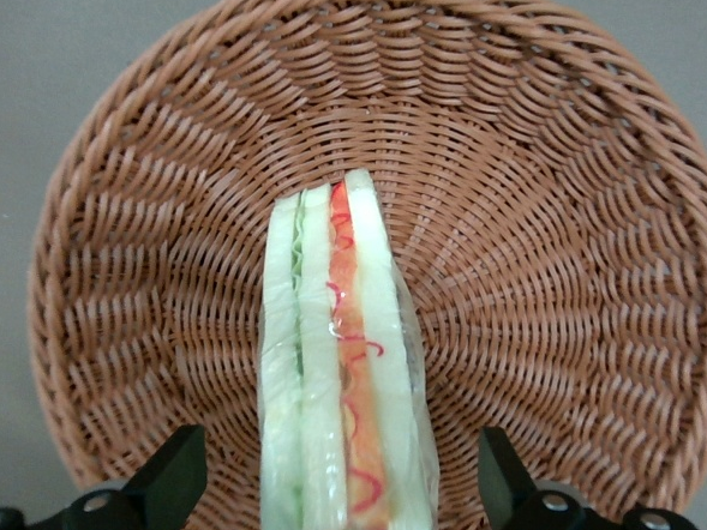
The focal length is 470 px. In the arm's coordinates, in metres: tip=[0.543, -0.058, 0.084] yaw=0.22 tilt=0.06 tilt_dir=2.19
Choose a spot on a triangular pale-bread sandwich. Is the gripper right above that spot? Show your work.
Triangular pale-bread sandwich: pixel (342, 387)
Spot straight below the gripper: (345, 434)
Gap right in the image: about 0.001 m
Gap up in the image: about 0.024 m
Image right, in the arm's axes = (cos(yaw), sin(yaw)) = (cos(0.22), sin(0.22)) = (0.976, 0.218)
Image up, in the arm's axes = (-sin(yaw), cos(yaw)) = (-0.218, 0.976)
Move = gap right * image right + gap up * image up = 0.001 * (0.976, 0.218) + 0.024 * (-0.218, 0.976) = (-0.004, 0.024) m
New position = tip + move = (0.543, -0.058) + (-0.004, 0.024) = (0.539, -0.034) m
Length of the move = sqrt((-0.004)^2 + 0.024^2) = 0.024 m
Lined up (within 0.02 m)? 0.024 >= 0.02, so no
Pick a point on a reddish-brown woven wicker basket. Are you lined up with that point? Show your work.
Reddish-brown woven wicker basket: pixel (569, 232)
Spot straight below the gripper: (345, 434)
Gap right in the image: about 0.103 m
Gap up in the image: about 0.070 m
Image right, in the arm's axes = (cos(yaw), sin(yaw)) = (cos(0.22), sin(0.22)) = (0.976, 0.218)
Image up, in the arm's axes = (-sin(yaw), cos(yaw)) = (-0.218, 0.976)
Move = gap right * image right + gap up * image up = 0.103 * (0.976, 0.218) + 0.070 * (-0.218, 0.976) = (0.085, 0.091) m
New position = tip + move = (0.543, -0.058) + (0.085, 0.091) = (0.628, 0.033) m
Length of the move = sqrt(0.085^2 + 0.091^2) = 0.125 m
Lined up (within 0.02 m)? 0.125 >= 0.02, so no
